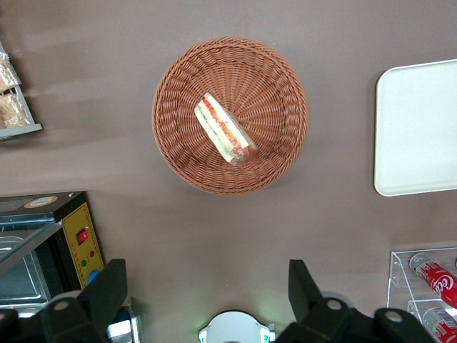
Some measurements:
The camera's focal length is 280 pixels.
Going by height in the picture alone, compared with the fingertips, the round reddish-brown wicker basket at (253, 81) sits higher.
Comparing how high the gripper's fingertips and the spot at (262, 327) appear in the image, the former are higher.
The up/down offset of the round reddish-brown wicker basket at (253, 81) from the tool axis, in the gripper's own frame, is 16.8 cm up.
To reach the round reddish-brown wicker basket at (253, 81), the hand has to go right.
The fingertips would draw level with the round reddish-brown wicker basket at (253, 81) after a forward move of 40.2 cm.
